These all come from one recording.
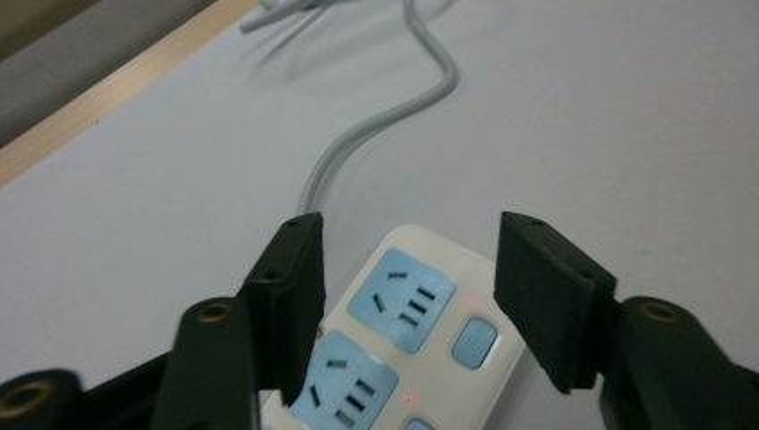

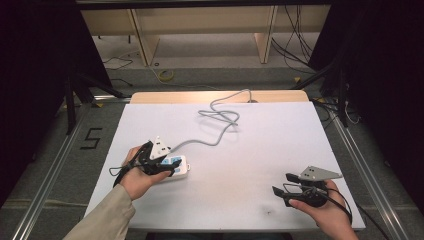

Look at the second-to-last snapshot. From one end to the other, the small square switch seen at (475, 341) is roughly 1.8 cm.
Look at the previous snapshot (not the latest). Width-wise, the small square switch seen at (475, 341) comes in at 1.1 cm.
